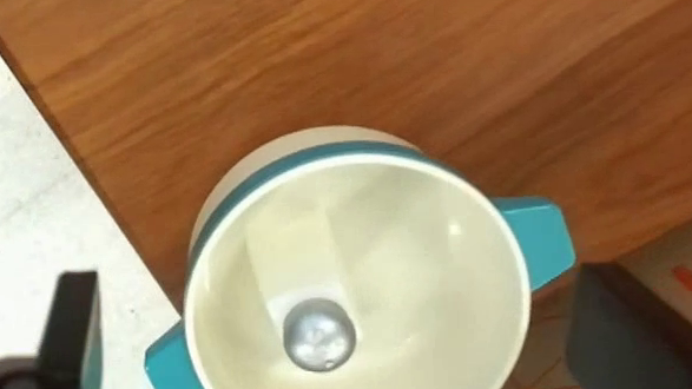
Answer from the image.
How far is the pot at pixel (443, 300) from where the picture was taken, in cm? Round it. 38 centimetres.
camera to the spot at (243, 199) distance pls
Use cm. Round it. 30 centimetres.
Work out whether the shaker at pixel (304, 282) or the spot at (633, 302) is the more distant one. The shaker at pixel (304, 282).
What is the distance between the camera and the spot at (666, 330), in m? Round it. 0.14 metres.
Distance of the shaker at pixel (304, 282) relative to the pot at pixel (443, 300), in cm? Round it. 8 centimetres.
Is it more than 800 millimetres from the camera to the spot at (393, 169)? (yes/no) No.
